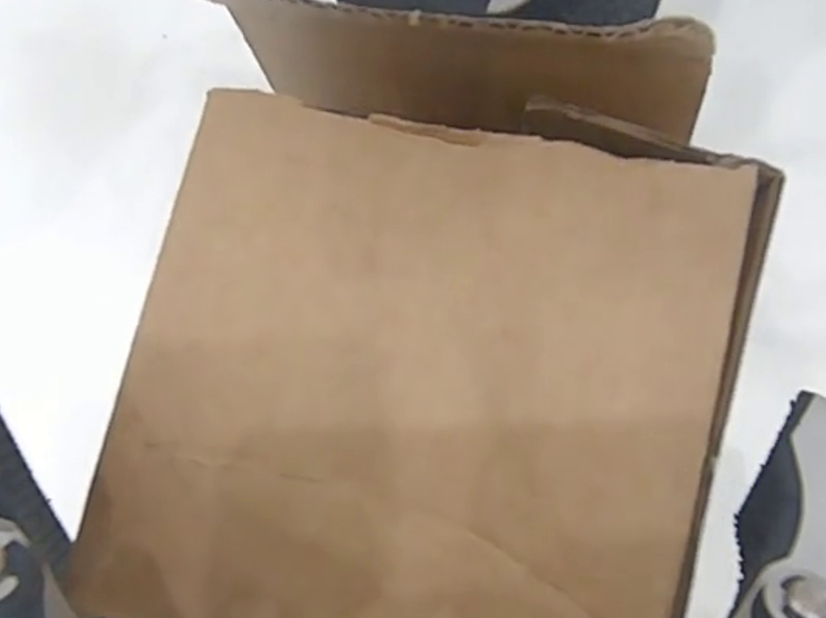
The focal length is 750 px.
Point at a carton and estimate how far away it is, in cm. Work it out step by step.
Position in the image: (409, 449)
Endpoints: (149, 291), (724, 412)
Apparent span = √((724 − 149)² + (412 − 291)²) = 588 px
Real span ≈ 8.5 cm
Distance = focal length × real span ÷ apparent span = 750 × 8.5 ÷ 588 = 10.8 cm
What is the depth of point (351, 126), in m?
0.117
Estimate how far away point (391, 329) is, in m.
0.106
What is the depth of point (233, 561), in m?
0.095
